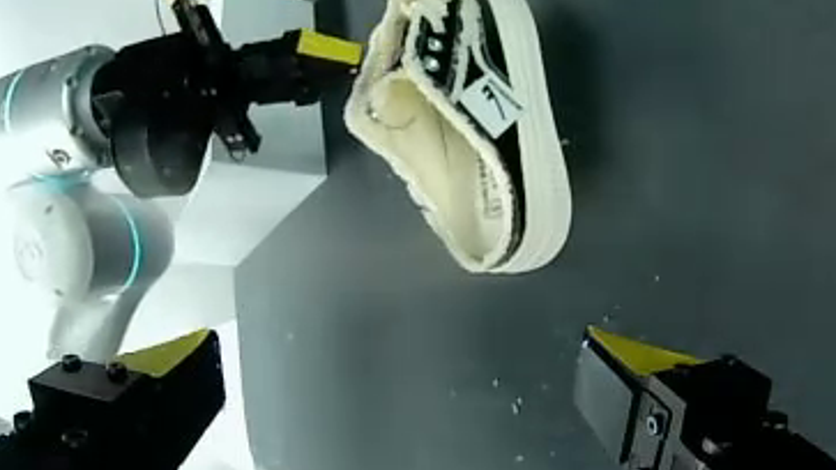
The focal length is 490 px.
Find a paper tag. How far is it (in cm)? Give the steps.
Location: (484, 100)
Opposite edges: (472, 82), (512, 123)
Apparent size = sqrt((512 - 472)^2 + (123 - 82)^2) = 57 px
Real size: about 3.4 cm
Distance = focal length * real size / apparent size = 490 * 3.4 / 57 = 29.2 cm
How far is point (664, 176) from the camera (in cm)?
23.6
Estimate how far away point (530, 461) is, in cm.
27.4
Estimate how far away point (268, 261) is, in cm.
69.6
